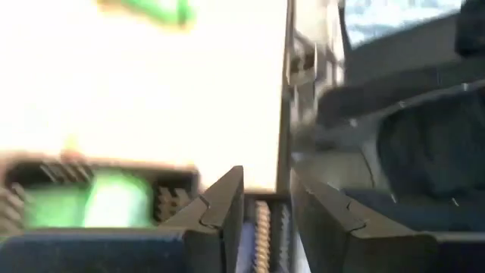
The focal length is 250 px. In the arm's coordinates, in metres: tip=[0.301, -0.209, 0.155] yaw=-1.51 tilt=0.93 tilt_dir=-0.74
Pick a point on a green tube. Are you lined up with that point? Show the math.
Green tube: pixel (118, 205)
Spot straight below the gripper: (160, 188)
Error right in the image ≈ -0.029 m
Error up in the image ≈ -0.011 m
Image right, in the arm's axes = (cos(yaw), sin(yaw)) = (cos(-1.51), sin(-1.51)) = (0.061, -0.998)
Image up, in the arm's axes = (-sin(yaw), cos(yaw)) = (0.998, 0.061)
Move = error right × image right + error up × image up = -0.029 × (0.061, -0.998) + (-0.011) × (0.998, 0.061) = (-0.013, 0.028) m
Target = tip + move = (0.301, -0.209) + (-0.013, 0.028) = (0.288, -0.181) m
Distance to move = √((-0.013)² + 0.028²) = 0.031 m
Lined up (within 0.02 m)? 0.031 ≥ 0.02, so no
